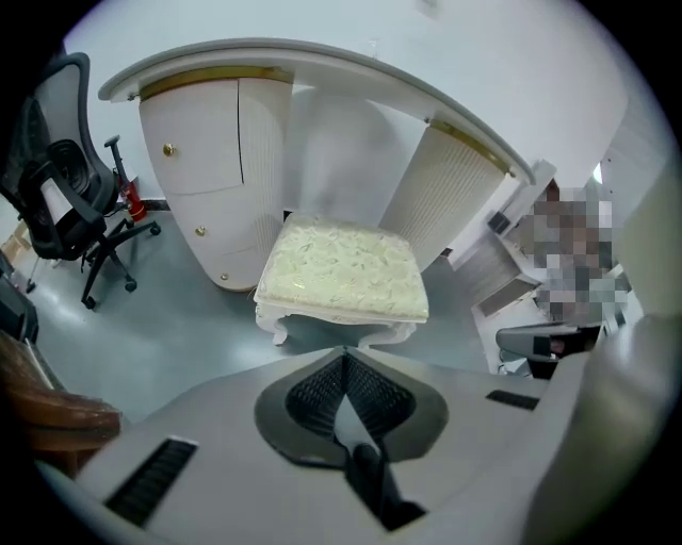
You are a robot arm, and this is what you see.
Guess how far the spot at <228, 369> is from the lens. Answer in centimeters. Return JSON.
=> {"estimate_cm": 46.7}
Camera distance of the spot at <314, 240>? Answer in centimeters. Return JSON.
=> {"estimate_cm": 34.0}
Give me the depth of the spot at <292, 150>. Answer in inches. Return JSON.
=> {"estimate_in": 21.3}
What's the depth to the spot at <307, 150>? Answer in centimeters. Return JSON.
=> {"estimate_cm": 54.3}
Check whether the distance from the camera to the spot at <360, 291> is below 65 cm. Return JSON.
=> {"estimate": true}
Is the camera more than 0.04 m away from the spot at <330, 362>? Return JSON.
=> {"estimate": true}
